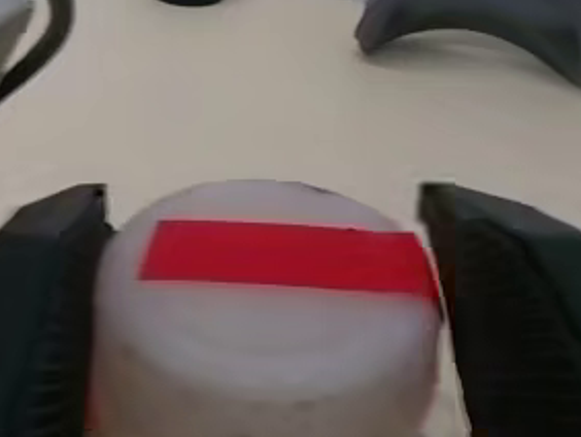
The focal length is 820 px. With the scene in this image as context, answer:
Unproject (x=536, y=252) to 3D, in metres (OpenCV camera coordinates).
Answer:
(0.023, 0.003, 0.080)

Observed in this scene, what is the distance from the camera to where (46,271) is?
78 millimetres

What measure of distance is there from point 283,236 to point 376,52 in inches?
20.09

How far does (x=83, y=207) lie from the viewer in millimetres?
91

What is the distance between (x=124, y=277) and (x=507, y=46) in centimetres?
58.2

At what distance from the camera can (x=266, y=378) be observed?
8.2 cm

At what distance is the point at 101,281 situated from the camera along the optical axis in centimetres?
9.1

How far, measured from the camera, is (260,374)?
8.2cm

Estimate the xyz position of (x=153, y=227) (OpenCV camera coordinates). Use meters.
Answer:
(-0.017, 0.001, 0.097)

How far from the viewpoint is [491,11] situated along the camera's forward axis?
58.7 cm

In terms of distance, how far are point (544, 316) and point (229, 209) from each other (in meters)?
0.040

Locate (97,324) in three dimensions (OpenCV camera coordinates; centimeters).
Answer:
(-2.1, 1.2, 8.9)

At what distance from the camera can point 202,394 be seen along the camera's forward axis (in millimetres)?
82

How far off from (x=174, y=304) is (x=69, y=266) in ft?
0.041

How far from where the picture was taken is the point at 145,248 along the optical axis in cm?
9.4

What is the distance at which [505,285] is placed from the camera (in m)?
0.083
